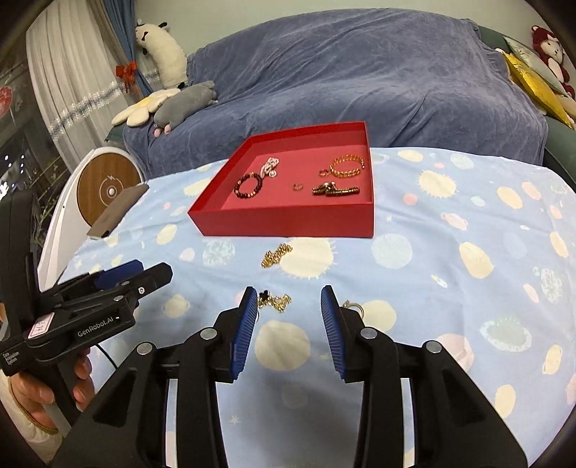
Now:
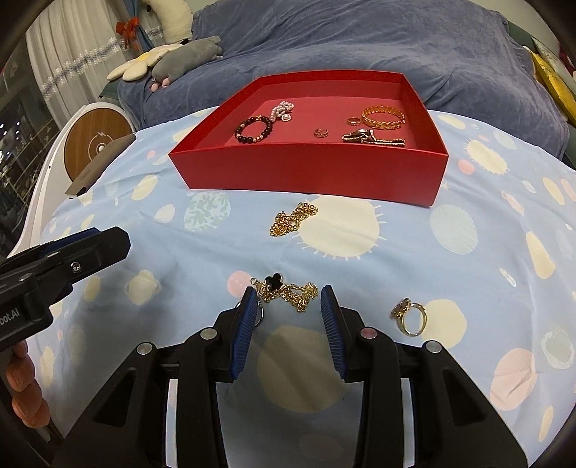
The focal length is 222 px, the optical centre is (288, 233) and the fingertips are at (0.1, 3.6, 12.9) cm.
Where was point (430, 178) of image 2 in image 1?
[364, 220]
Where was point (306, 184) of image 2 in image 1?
[285, 230]
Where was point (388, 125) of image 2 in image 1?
[349, 173]
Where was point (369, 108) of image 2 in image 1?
[337, 159]
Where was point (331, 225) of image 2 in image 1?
[301, 257]
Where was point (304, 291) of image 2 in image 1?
[282, 300]
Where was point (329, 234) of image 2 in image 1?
[299, 263]
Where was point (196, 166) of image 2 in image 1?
[208, 221]
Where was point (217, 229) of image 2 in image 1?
[227, 264]
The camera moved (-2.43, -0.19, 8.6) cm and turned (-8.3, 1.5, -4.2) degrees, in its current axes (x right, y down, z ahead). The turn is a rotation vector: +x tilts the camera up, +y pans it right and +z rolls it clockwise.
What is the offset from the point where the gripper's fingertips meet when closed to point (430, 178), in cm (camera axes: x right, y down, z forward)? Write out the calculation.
In image 1: (364, 220)
Lens distortion: too large to triangulate
Estimated depth: about 12.9 cm
Right of the camera: about 9.9 cm
Down from the camera: about -3.9 cm
Offset = (right, down, depth) - fingertips = (9.9, -3.9, 12.9) - (0.1, 3.6, 12.9) = (9.8, -7.5, 0.0) cm
Would the fingertips close on that exact spot? no
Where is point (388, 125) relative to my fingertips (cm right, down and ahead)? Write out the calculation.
In image 1: (349, 173)
Lens distortion: too large to triangulate
Estimated depth: about 21.7 cm
Right of the camera: about 11.7 cm
Down from the camera: about -12.7 cm
Offset = (right, down, depth) - fingertips = (11.7, -12.7, 21.7) - (0.1, 3.6, 12.9) = (11.6, -16.3, 8.8) cm
Would the fingertips close on that exact spot? no
